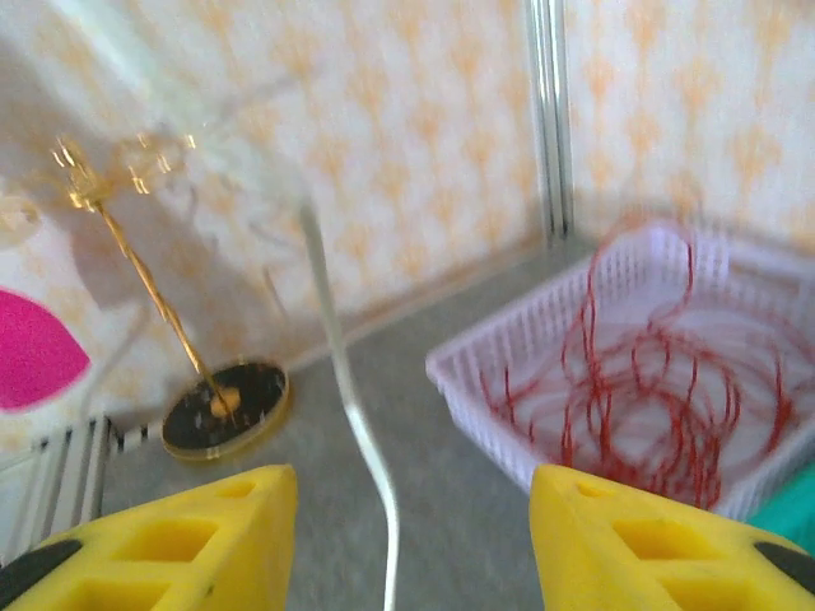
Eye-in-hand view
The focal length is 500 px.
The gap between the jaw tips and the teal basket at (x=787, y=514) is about 27.5 cm.
